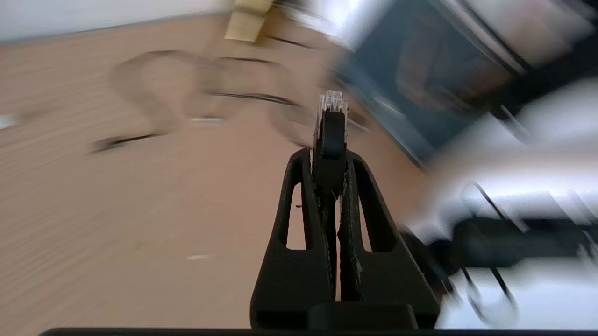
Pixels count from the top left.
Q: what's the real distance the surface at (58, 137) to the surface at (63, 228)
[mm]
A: approx 140 millimetres
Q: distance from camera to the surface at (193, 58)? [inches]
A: Close to 24.4 inches.
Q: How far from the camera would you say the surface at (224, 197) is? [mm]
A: 476 millimetres or so.
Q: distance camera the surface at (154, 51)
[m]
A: 0.582 metres or so.
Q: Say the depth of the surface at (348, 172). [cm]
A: Somewhere near 11.5 centimetres.
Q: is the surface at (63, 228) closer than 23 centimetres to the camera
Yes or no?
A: No
